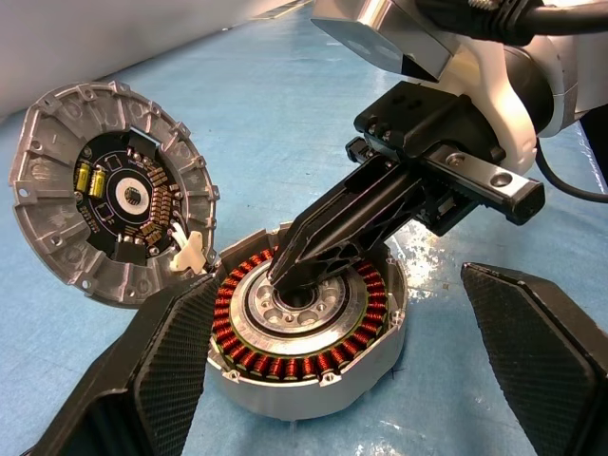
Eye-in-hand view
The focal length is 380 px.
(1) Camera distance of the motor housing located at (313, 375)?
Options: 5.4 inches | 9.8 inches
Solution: 5.4 inches
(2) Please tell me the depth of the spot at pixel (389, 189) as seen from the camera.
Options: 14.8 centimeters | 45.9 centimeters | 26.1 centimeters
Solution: 14.8 centimeters
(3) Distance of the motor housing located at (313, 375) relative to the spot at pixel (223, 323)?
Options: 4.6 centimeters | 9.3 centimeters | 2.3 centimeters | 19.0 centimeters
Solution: 4.6 centimeters
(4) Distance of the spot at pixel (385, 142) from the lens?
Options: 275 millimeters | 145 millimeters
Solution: 145 millimeters
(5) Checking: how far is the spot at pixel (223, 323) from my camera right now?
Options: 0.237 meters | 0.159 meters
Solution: 0.159 meters
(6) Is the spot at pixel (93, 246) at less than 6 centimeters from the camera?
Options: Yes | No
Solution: No
